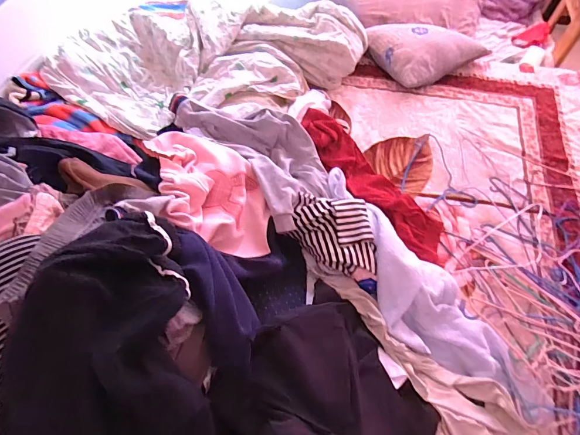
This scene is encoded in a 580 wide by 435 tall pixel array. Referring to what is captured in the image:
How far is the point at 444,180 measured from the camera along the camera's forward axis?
1157mm

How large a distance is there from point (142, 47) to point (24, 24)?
36.2 cm

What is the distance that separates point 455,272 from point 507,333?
0.190m

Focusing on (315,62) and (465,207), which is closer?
(465,207)

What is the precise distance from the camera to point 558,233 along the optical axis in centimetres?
105.0

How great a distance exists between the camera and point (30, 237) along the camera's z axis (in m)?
0.587

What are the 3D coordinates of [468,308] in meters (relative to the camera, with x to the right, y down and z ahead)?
(0.451, 0.230, 0.889)

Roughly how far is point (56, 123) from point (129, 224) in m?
0.799

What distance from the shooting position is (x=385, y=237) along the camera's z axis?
88.3cm

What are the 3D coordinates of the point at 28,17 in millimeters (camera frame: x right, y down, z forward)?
(-856, -653, 1150)

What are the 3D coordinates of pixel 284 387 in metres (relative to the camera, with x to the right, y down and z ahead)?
(-0.011, 0.320, 0.661)

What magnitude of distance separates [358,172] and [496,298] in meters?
0.528

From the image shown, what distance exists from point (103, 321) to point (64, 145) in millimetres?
693

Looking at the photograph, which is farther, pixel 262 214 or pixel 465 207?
pixel 465 207

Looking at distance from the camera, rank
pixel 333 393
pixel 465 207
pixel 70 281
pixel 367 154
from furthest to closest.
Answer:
pixel 367 154 > pixel 465 207 > pixel 333 393 > pixel 70 281

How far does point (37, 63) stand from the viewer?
114.5 cm

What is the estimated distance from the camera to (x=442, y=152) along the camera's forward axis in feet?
4.007

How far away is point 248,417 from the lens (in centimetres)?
63.8

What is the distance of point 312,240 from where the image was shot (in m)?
0.880

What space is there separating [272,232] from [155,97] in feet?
2.513

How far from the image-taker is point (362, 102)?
1368 millimetres

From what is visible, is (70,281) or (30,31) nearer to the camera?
(70,281)

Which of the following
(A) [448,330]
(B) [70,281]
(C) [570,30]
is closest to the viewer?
(B) [70,281]
